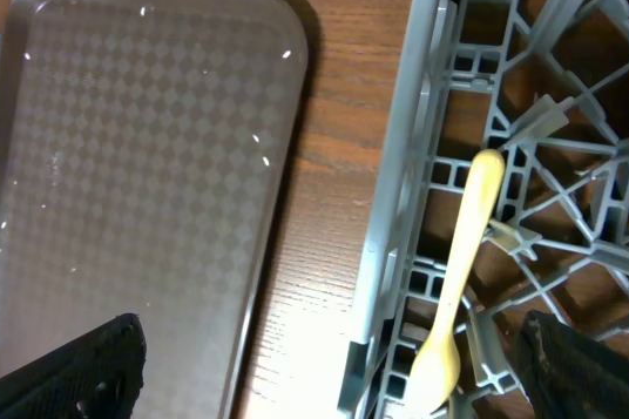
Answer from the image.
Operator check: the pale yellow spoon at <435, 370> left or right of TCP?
Right, as far as I can tell.
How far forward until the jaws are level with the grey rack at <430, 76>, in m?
Looks like 0.099 meters.
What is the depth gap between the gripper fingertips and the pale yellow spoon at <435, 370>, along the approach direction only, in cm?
Estimated 8.2 centimeters.
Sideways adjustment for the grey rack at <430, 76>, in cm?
From here, 4.5 centimeters right.
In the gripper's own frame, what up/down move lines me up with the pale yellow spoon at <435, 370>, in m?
Move 0.098 meters down.
